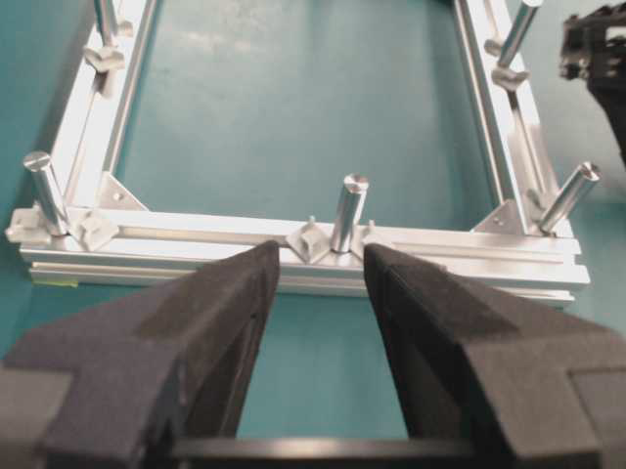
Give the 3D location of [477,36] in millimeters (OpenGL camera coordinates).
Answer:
(131, 145, -464)

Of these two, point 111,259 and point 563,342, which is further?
point 111,259

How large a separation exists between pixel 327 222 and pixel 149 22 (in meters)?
0.217

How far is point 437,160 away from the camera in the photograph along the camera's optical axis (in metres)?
0.415

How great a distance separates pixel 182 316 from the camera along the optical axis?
0.088 metres

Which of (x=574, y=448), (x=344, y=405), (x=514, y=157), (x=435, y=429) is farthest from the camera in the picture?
(x=514, y=157)

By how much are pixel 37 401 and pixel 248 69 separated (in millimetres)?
406

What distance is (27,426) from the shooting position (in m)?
0.064

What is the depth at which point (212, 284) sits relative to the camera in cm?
10.6

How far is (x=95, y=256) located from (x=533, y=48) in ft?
1.254

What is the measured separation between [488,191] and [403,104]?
0.299 feet

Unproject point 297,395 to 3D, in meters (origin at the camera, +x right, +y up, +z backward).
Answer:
(-0.002, -0.082, -0.308)

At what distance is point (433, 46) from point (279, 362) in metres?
0.297

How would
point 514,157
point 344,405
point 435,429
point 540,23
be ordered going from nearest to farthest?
1. point 435,429
2. point 344,405
3. point 514,157
4. point 540,23

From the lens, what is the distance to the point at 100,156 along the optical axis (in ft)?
1.171

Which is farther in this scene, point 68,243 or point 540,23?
point 540,23

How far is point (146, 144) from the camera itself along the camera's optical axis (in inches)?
15.61

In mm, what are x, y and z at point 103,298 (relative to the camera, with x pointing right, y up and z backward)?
(-105, -36, -329)

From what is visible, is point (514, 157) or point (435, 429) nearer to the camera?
point (435, 429)

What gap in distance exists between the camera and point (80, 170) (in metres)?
0.353

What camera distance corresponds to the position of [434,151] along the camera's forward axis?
420 millimetres

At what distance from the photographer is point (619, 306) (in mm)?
360
